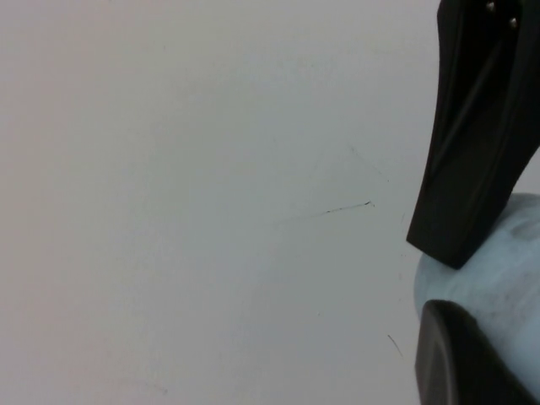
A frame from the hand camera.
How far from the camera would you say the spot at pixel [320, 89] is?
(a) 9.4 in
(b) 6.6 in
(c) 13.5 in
c

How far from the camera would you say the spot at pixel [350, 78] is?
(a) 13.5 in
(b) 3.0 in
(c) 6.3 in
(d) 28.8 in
a

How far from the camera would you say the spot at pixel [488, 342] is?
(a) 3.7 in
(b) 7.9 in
a

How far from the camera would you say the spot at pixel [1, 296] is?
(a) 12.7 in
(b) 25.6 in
a

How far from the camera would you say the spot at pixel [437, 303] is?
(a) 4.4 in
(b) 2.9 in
a

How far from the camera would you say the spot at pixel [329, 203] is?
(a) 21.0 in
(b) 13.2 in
b

